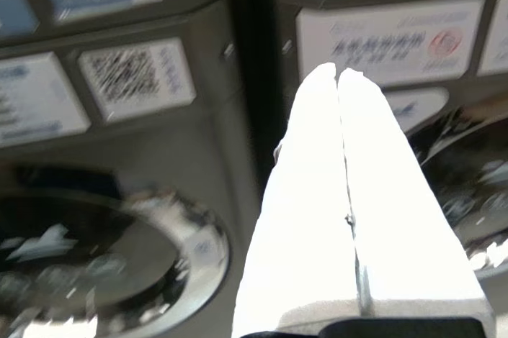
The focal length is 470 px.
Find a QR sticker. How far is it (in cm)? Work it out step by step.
Location: (137, 75)
Edges: (92, 88), (187, 66)
Apparent size = √((187 − 92)² + (88 − 66)²) = 98 px
Real size ≈ 10.2 cm
Distance = focal length × real size / apparent size = 470 × 10.2 / 98 = 48.9 cm
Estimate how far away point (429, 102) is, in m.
0.58
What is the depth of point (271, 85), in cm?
59.7
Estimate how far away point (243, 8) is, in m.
0.52
